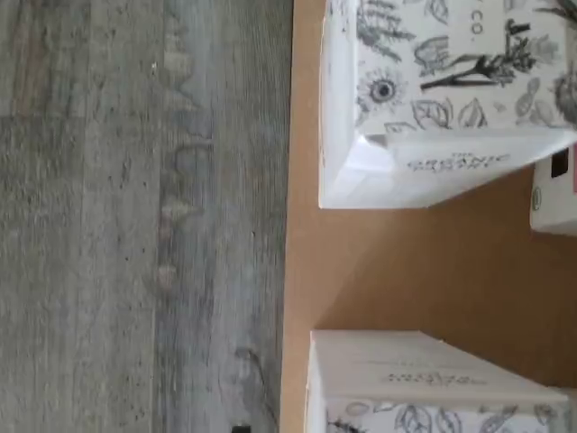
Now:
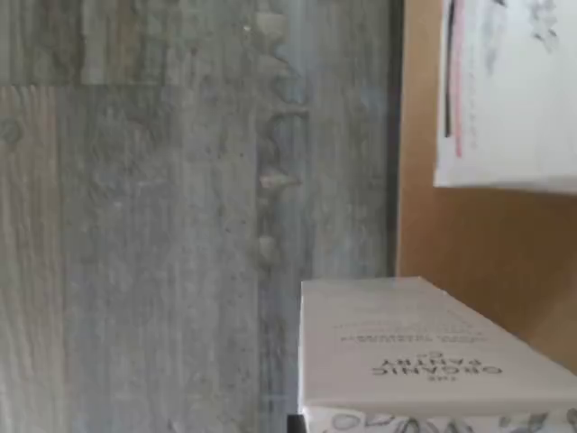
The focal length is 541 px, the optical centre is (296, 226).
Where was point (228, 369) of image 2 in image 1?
[121, 406]
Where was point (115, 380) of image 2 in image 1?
[0, 418]
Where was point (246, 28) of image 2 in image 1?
[154, 65]
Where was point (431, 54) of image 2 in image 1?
[313, 82]
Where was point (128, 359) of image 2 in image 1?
[14, 395]
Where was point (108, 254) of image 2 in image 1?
[0, 283]
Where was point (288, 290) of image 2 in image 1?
[187, 321]
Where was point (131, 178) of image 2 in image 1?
[29, 205]
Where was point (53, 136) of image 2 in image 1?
out of view
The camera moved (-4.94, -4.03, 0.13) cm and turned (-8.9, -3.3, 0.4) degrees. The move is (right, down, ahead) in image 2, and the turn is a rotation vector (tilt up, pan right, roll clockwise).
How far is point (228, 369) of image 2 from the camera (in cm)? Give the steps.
Same point in image 1: (121, 406)
Lens distortion: small
Corrected for the turn = (121, 406) rotated by (8.9, 3.3, -0.4) degrees = (162, 315)
Shift in x = 162 − 228 = -66 px
Pixels from centre = 162 − 296 = -134 px
Depth = (focal length × move right − pixels from centre × move ahead) ÷ shift = (541 × (-4.94) − (-134) × 0.13) ÷ (-66) = (-2672.54 − (-17.42)) ÷ (-66) = -2655.12 ÷ (-66) = 40.2 cm
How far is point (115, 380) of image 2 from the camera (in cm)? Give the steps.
Same point in image 1: (0, 418)
Lens distortion: small
Corrected for the turn = (0, 418) rotated by (8.9, 3.3, -0.4) degrees = (51, 325)
Shift in x = 51 − 115 = -64 px
Pixels from centre = 51 − 296 = -245 px
Depth = (focal length × move right − pixels from centre × move ahead) ÷ shift = (541 × (-4.94) − (-245) × 0.13) ÷ (-64) = (-2672.54 − (-31.85)) ÷ (-64) = -2640.69 ÷ (-64) = 41.3 cm
